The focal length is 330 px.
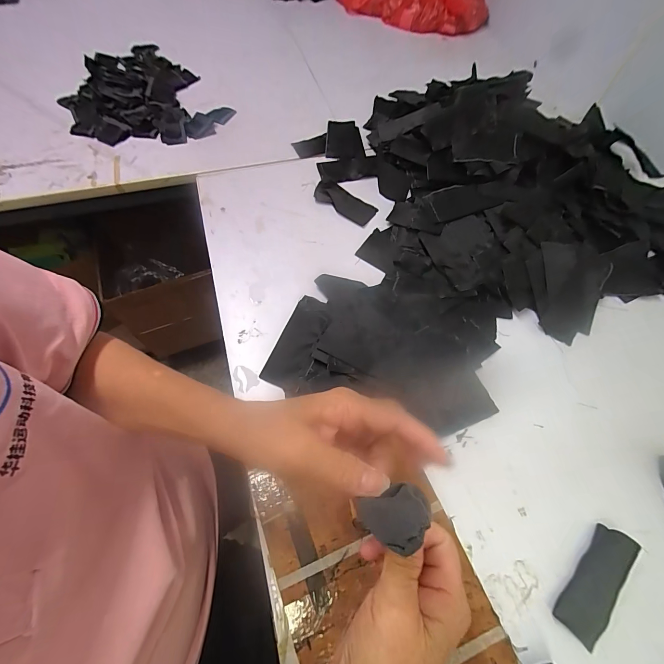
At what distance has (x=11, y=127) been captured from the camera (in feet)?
2.24

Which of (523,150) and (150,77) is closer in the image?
(523,150)

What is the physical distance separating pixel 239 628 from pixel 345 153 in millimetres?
802

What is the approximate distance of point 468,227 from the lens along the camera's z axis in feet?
1.65

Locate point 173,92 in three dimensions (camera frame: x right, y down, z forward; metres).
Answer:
(-0.361, -0.545, 0.745)

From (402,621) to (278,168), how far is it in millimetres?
669

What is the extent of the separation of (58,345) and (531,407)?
1.591 feet

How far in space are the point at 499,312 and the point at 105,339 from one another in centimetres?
47.7

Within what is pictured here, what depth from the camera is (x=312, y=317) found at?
44.6 cm

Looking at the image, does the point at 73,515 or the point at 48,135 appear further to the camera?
the point at 48,135

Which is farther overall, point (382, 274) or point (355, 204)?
point (355, 204)

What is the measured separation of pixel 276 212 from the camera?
571 mm

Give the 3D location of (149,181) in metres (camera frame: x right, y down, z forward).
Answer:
(-0.340, -0.280, 0.608)

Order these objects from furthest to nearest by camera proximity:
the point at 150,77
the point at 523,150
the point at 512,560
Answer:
the point at 150,77
the point at 523,150
the point at 512,560

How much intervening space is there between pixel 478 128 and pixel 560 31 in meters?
0.51

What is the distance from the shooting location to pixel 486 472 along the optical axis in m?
0.37

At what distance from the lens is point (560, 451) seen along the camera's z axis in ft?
1.27

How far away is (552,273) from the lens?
1.543ft

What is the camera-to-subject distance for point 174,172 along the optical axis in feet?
2.00

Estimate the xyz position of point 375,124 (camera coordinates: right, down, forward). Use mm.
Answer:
(92, -436, 688)

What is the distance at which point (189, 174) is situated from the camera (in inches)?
24.23

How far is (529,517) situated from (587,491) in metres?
0.08

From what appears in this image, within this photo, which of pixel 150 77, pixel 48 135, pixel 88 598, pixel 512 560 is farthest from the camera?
pixel 150 77
